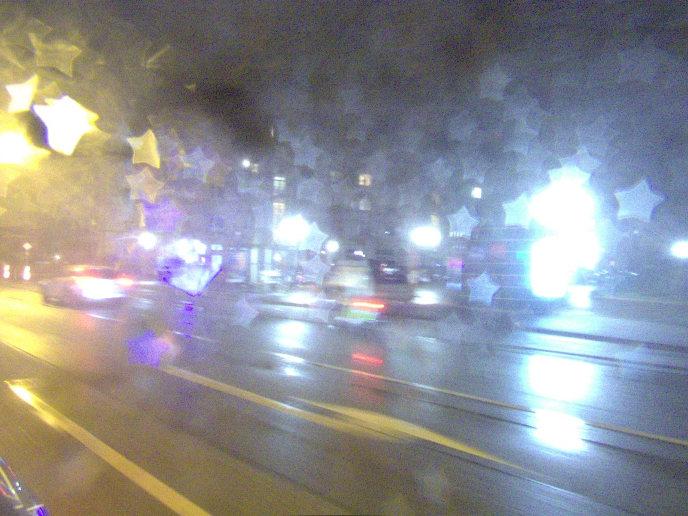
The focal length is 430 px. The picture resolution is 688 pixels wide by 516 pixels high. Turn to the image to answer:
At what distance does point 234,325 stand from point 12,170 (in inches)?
2462

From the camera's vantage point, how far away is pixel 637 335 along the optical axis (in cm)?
968

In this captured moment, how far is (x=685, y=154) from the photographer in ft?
62.3

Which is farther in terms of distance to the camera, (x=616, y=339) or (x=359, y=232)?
(x=359, y=232)

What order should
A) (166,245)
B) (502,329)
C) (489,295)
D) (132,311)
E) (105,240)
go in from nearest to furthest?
(502,329), (489,295), (132,311), (166,245), (105,240)

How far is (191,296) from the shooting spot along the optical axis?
2358 cm

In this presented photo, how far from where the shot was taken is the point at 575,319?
1228 centimetres

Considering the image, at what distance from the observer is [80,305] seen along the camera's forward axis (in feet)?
47.9

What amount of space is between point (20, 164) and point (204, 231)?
110 ft

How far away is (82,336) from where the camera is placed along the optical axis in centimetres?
968

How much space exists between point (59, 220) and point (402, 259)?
1942 inches

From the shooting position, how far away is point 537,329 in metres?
11.3

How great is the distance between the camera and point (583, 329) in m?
10.7

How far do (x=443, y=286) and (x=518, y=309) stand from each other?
21486mm

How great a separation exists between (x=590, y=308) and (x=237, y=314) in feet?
40.9

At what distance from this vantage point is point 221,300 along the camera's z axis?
21375mm

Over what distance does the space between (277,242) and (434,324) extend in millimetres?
37105

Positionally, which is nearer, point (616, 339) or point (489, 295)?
point (616, 339)

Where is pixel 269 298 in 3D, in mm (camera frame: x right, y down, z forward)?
(-3868, 2028, 22347)

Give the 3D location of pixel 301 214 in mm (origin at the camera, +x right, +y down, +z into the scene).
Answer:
(-4919, -4827, 49107)

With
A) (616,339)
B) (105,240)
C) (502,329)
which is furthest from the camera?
(105,240)

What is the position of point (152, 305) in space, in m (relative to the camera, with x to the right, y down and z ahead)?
(-9.04, 2.18, 20.12)

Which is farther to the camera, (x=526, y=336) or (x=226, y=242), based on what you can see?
(x=226, y=242)
